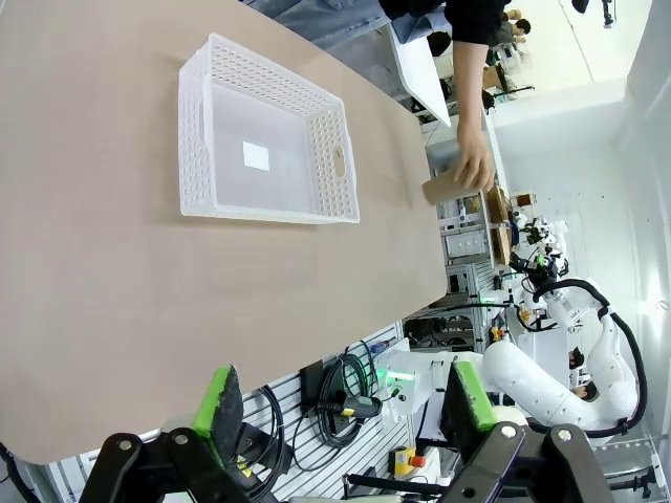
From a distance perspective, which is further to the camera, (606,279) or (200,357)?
(606,279)

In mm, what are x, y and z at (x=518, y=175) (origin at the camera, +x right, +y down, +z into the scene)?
(2527, -1121, 4741)

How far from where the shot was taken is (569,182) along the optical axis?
437.3 centimetres

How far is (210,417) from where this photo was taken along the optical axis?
4.15 inches

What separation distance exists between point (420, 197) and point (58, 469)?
1.026 metres

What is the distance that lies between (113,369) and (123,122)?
25.3 centimetres

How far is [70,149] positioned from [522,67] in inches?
214.35

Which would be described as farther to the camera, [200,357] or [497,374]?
[497,374]

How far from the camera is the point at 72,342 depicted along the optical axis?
0.910 feet

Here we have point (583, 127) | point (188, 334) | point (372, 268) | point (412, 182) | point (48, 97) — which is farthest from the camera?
point (583, 127)

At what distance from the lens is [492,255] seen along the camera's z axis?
237.2cm

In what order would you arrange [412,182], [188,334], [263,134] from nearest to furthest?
[188,334], [263,134], [412,182]

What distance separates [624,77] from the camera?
3.194 metres

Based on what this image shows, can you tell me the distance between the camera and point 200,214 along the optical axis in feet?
1.307

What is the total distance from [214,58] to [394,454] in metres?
1.077

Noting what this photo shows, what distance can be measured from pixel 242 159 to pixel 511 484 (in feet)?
1.584

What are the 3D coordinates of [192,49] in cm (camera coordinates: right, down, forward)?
(-18.9, -27.6, 42.9)

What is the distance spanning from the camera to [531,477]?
0.271 feet

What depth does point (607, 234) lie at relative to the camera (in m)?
4.177

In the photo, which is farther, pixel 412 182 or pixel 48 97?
pixel 412 182

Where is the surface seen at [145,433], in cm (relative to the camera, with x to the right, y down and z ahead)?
(-19.1, 17.7, 32.1)

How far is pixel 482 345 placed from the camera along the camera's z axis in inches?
89.31

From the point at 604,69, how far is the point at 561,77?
2.197ft
